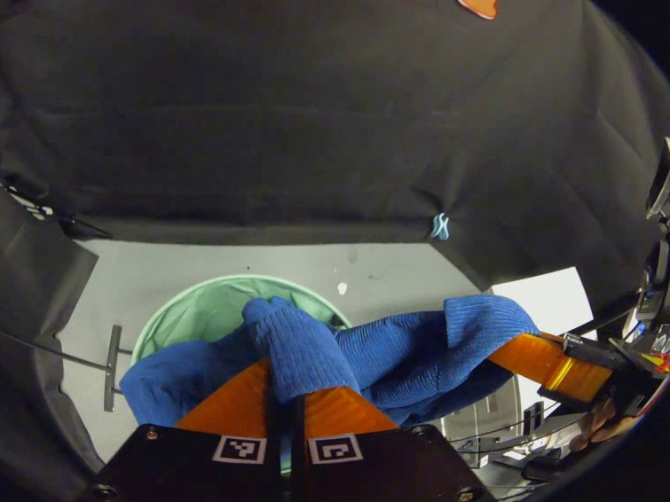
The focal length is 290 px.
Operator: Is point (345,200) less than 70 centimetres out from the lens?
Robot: Yes
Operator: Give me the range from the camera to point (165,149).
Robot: 36.1 centimetres
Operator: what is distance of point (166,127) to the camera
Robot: 33.0 centimetres
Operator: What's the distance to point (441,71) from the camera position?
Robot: 36.5 centimetres
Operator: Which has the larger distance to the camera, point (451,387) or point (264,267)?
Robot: Point (264,267)
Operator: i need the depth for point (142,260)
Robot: 49.0 centimetres
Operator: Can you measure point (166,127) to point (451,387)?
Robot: 47.7 centimetres
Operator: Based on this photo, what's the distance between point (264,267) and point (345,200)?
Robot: 23.1 centimetres
